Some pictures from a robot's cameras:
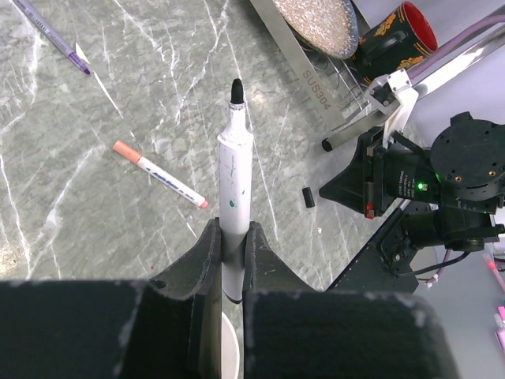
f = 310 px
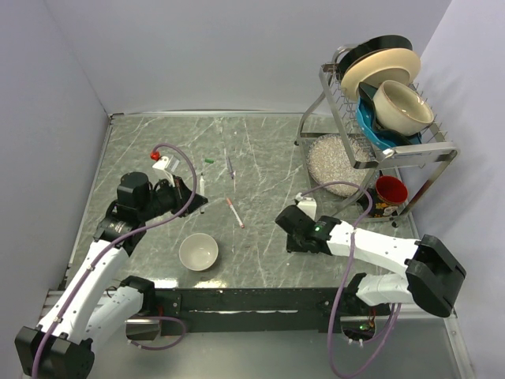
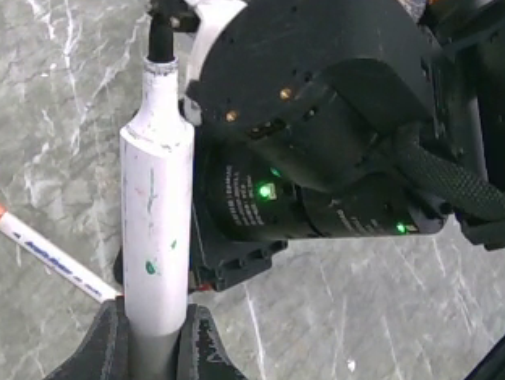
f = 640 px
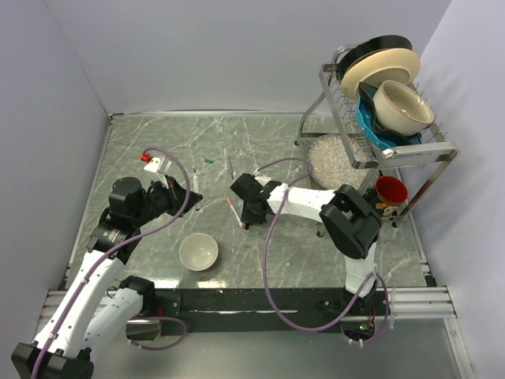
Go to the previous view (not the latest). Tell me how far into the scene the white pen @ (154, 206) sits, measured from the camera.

10.9 cm

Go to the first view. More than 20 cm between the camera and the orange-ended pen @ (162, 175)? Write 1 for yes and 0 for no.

1

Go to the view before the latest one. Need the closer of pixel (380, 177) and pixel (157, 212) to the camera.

Pixel (157, 212)

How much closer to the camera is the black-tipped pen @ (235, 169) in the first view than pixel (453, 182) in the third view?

12.1 cm

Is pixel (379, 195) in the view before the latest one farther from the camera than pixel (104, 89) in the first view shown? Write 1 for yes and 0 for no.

0

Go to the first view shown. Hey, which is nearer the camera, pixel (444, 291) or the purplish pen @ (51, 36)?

The purplish pen @ (51, 36)

